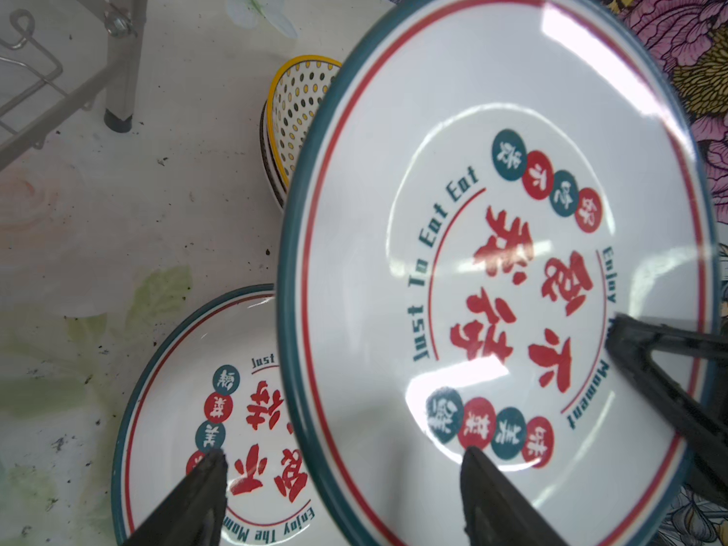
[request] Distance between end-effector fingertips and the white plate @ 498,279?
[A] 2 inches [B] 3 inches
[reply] B
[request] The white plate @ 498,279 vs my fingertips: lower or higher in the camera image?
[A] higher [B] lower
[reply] A
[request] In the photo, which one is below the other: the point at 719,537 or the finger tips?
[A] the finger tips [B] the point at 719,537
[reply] B
